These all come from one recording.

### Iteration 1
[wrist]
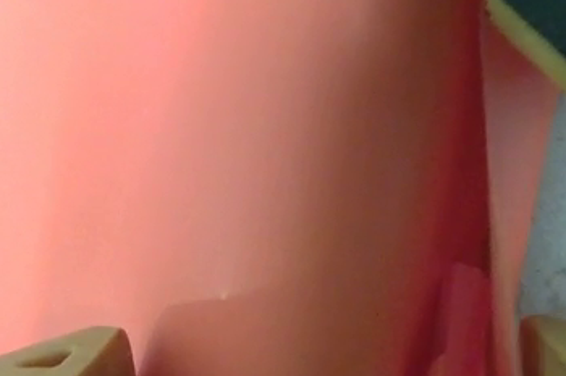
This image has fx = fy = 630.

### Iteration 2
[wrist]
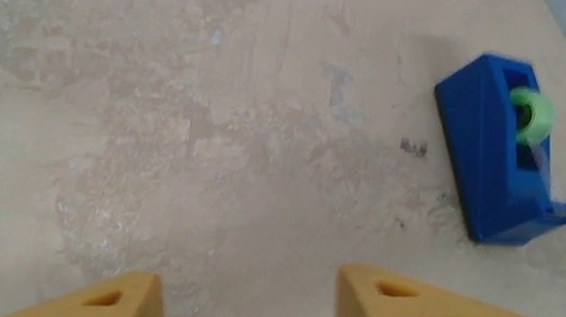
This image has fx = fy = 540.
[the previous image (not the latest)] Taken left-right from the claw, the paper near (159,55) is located 3.0cm to the left.
